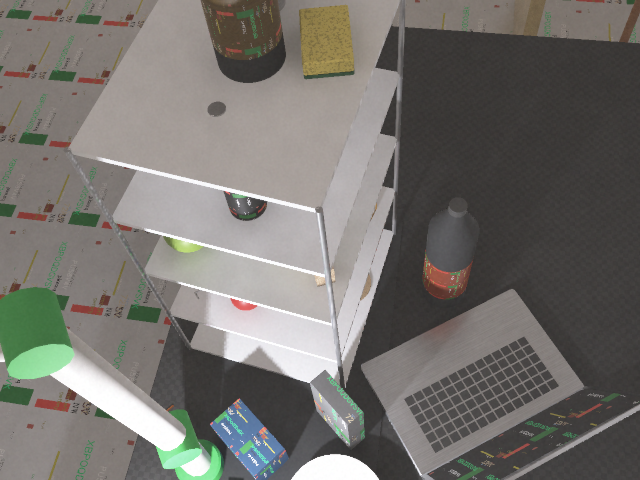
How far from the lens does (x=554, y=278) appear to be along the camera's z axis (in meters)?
1.43

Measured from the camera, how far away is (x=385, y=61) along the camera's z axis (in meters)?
1.76

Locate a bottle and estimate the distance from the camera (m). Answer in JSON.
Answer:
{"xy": [449, 254], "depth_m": 1.229}

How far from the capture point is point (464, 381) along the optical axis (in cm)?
132.4

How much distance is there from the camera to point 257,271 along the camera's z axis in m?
1.11

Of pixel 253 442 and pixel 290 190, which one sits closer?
pixel 290 190

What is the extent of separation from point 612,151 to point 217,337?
0.95m

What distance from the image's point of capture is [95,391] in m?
0.82

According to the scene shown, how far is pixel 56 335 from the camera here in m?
0.69

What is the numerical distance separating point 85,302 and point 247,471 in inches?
45.21

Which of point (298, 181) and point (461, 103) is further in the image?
point (461, 103)

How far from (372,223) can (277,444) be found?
0.43 meters

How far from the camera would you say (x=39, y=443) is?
6.615 feet

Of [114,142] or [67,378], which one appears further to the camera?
[114,142]

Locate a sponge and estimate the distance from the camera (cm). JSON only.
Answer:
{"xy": [326, 42], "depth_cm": 87.3}

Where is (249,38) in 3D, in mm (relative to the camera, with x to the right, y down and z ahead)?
(-82, -234, 823)

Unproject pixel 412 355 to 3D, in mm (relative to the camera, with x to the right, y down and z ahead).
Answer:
(177, 221, 1357)

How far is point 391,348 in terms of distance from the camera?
138.3 centimetres

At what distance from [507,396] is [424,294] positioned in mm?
253
